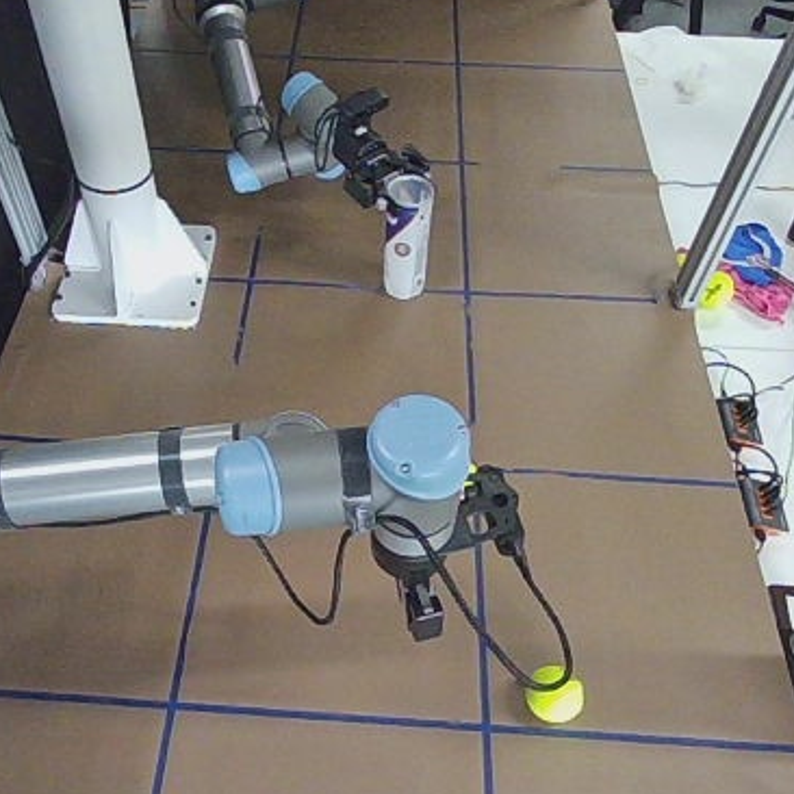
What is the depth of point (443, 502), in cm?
61.1
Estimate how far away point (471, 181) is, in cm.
165.8
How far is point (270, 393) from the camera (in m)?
1.320
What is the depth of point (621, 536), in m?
1.168
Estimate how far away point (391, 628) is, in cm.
108.4
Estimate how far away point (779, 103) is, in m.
1.117
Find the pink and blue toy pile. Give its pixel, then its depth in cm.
(760, 280), 160.5 cm
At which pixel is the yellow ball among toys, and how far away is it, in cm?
(716, 291), 154.7 cm
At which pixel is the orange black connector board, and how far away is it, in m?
(760, 482), 1.299 m
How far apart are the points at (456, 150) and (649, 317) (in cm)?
58.8
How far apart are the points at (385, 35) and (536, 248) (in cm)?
84.9
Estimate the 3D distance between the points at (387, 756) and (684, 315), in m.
0.949
